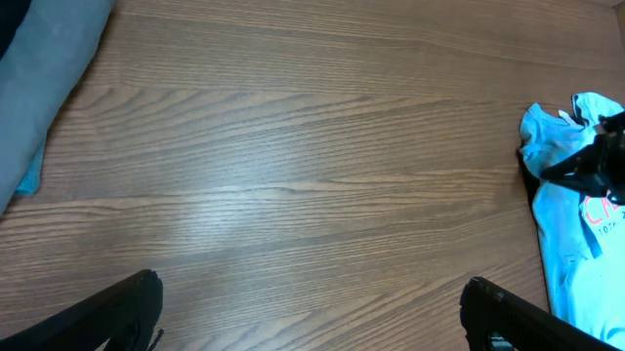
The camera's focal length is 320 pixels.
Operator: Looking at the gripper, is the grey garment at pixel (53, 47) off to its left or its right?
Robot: For the grey garment at pixel (53, 47), it's left.
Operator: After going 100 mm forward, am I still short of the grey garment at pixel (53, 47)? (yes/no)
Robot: Yes
